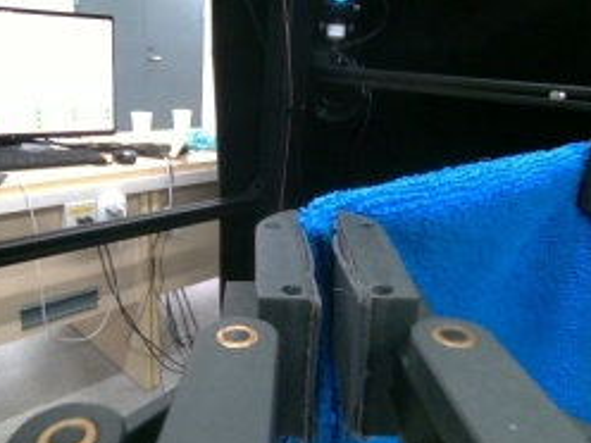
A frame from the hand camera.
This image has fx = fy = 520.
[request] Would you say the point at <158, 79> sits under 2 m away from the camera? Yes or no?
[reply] No.
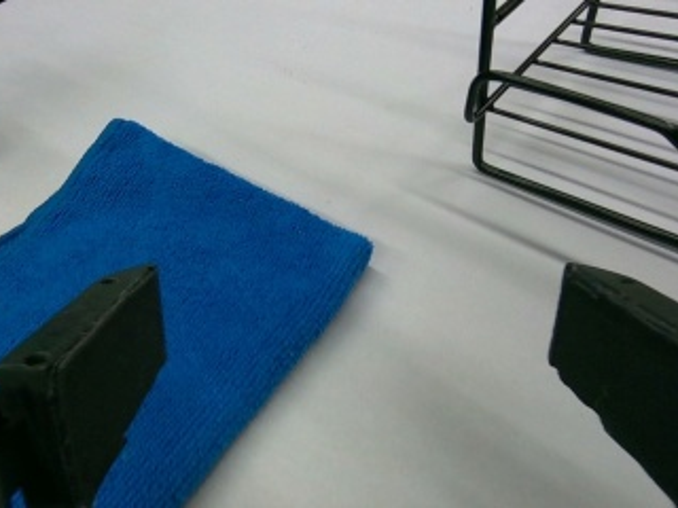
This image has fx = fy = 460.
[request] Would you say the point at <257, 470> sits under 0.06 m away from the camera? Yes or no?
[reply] No.
